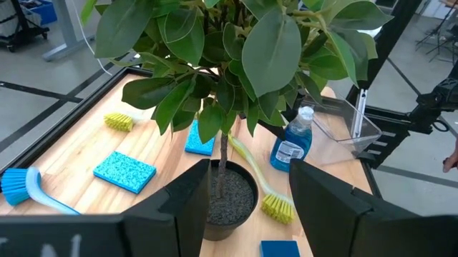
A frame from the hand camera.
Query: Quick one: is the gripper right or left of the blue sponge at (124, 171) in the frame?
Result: right
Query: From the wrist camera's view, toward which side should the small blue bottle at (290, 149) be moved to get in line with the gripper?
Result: left
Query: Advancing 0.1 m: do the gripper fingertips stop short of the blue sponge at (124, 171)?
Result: yes
